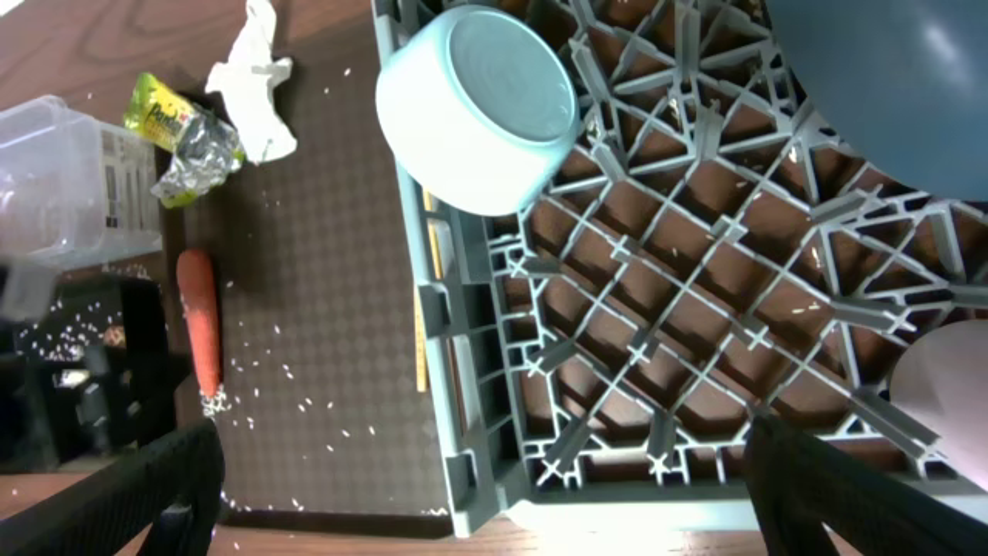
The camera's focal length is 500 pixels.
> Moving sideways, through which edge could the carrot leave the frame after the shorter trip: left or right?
Left.
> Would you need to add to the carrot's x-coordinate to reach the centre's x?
Yes.
